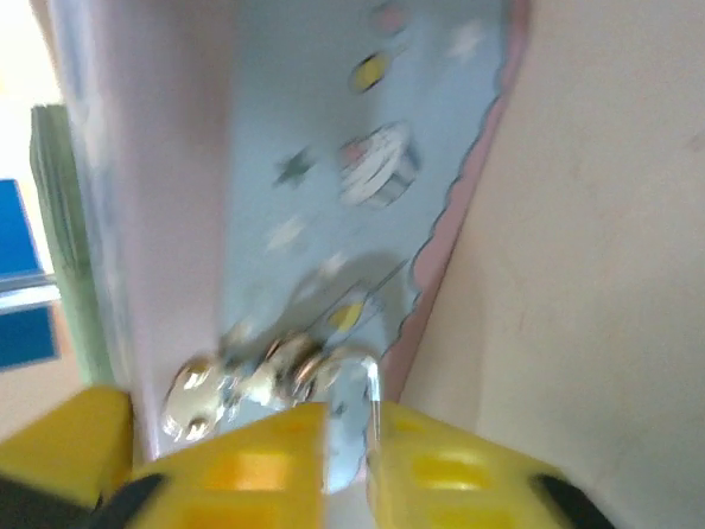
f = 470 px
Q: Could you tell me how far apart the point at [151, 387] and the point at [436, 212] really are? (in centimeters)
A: Approximately 7.1 centimeters.
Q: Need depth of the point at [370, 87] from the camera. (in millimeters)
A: Approximately 78 millimeters.
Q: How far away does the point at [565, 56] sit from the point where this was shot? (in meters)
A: Approximately 0.085 meters.
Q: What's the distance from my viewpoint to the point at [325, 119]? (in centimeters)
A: Approximately 7.7 centimeters.
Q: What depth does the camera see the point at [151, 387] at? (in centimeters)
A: Approximately 9.3 centimeters.
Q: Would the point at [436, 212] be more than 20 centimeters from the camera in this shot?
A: Nope.
